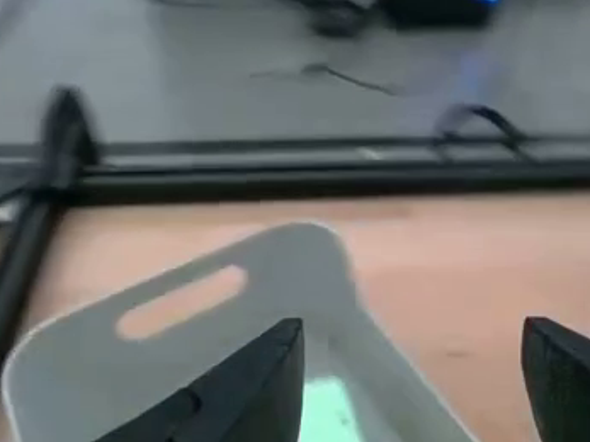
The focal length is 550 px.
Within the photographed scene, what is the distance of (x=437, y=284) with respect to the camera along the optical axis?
1.042 ft

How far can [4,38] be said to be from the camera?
7.550ft

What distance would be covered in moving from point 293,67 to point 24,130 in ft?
3.039

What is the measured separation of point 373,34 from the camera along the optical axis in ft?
7.319

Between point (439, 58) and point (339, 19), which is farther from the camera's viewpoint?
point (339, 19)

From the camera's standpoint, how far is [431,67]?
2054mm

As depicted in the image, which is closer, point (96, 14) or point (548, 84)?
point (548, 84)

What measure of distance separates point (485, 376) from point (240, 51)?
2051mm

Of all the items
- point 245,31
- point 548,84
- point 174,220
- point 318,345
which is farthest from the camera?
point 245,31

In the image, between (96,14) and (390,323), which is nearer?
(390,323)

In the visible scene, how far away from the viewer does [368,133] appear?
1.800 metres

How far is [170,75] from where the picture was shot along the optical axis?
6.804ft

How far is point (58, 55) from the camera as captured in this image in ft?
7.218

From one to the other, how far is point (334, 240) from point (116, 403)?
4.50 inches

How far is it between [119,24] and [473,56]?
1.431 metres

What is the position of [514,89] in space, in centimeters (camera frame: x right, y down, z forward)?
(80.0, -48.1, 194.1)

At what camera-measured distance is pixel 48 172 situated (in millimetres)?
364

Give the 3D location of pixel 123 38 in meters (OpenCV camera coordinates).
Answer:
(-0.666, -0.717, 2.277)

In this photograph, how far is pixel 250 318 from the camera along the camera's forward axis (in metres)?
0.254

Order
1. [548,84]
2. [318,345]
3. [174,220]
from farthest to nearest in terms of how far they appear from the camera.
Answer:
[548,84]
[174,220]
[318,345]

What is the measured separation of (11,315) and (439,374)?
0.743 feet

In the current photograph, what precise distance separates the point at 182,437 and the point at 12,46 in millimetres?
2533

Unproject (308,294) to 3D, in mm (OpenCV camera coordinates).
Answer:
(7, 34, 253)
